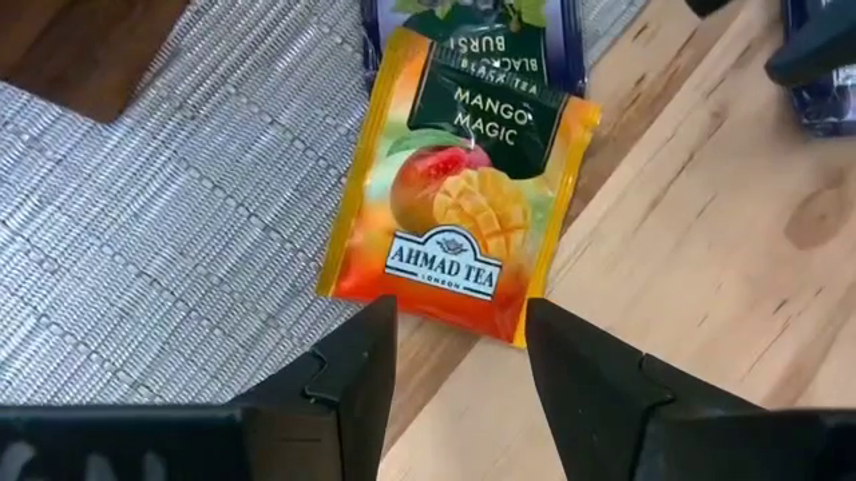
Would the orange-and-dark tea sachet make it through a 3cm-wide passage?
Nope.
